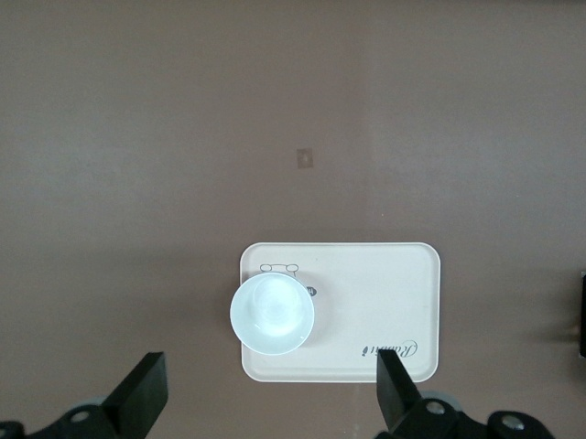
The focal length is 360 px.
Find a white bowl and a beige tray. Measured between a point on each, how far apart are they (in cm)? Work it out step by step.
White bowl: at (270, 315), depth ≈ 54.1 cm
Beige tray: at (403, 273), depth ≈ 54.9 cm
Offset in the image plane ≈ 21.4 cm
Depth offset = 54.9 − 54.1 = 0.8 cm
Total distance = √(offset in the image plane² + depth offset²) = √(21.4² + 0.8²) = 21.4 cm
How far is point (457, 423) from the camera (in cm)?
9.9
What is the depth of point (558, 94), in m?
0.530
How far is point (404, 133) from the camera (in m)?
0.539
